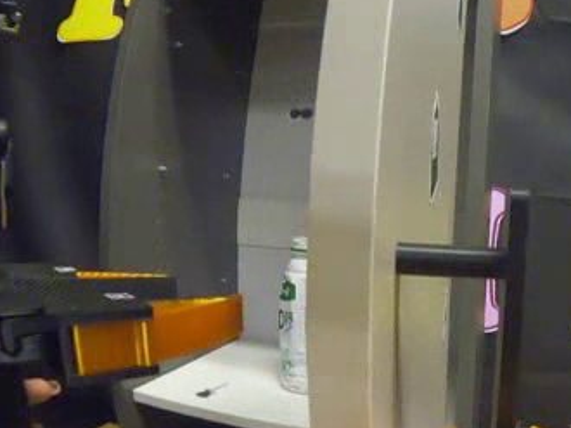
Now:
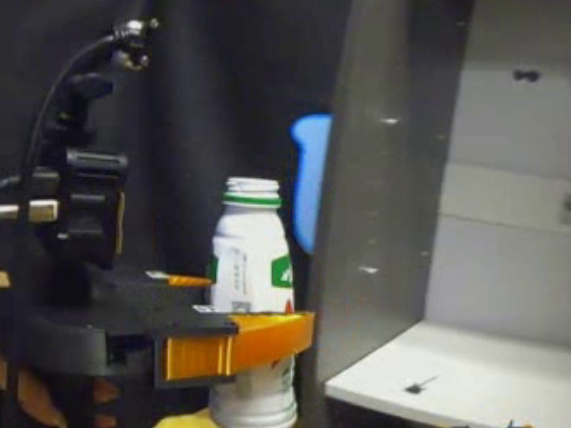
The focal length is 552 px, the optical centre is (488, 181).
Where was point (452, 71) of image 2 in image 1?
[238, 116]
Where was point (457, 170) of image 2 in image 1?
[248, 204]
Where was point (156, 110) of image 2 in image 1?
[11, 164]
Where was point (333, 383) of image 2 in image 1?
[139, 390]
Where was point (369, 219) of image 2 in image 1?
[157, 254]
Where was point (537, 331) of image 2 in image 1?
hidden
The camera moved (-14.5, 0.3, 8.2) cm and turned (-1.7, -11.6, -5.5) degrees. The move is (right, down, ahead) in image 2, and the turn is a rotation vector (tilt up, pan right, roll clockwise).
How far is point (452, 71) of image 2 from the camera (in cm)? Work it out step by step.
Match in image 1: (238, 116)
Lens distortion: too large to triangulate
Estimated depth: about 66.2 cm
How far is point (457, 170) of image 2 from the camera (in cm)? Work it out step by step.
Match in image 1: (248, 204)
Lens distortion: too large to triangulate
Estimated depth: about 68.6 cm
